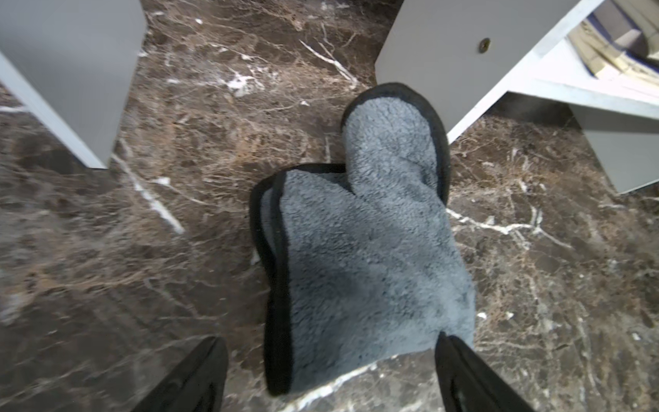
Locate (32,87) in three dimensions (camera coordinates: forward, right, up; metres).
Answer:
(0.125, -0.143, 0.053)

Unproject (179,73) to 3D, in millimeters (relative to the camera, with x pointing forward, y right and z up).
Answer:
(237, -137, 114)

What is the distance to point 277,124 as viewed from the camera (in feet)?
0.79

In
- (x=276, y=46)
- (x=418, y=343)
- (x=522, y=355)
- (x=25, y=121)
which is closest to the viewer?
(x=418, y=343)

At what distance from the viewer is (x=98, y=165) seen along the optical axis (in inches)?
7.29

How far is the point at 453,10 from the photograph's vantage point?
0.19 metres

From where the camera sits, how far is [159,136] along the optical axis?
0.21m

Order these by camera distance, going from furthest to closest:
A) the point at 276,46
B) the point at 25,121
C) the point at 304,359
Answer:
the point at 276,46, the point at 25,121, the point at 304,359

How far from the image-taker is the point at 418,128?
17.2 cm

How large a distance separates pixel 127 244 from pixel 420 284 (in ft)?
0.62

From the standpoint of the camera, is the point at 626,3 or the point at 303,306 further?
the point at 626,3

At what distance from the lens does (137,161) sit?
19.8 centimetres

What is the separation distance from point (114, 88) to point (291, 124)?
13.6 cm

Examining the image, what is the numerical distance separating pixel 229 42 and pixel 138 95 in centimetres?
10.3

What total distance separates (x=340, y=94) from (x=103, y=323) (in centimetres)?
26.0

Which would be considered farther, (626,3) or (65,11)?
(626,3)

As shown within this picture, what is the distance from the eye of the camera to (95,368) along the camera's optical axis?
0.491 ft

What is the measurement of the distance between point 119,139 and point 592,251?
18.53 inches

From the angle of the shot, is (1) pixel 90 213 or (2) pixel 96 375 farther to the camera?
(1) pixel 90 213

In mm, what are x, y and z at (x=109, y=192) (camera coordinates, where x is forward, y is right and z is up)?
(185, -155, 9)

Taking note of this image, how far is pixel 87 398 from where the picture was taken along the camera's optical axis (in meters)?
0.14

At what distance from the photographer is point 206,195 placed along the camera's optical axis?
0.20 metres

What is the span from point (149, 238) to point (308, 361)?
0.14m
